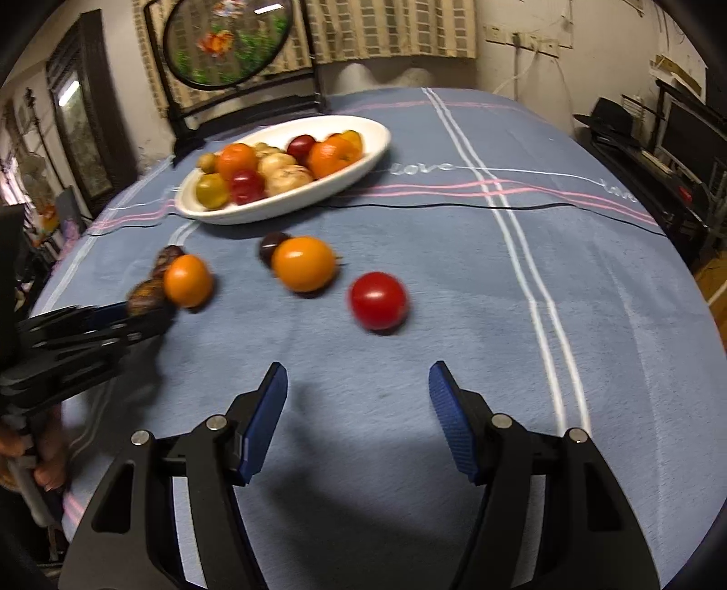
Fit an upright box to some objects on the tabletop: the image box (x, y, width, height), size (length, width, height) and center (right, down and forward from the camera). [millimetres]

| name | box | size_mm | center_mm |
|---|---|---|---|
| red tomato | [349, 272, 60, 59] | [28, 26, 23] | [8, 7, 147] |

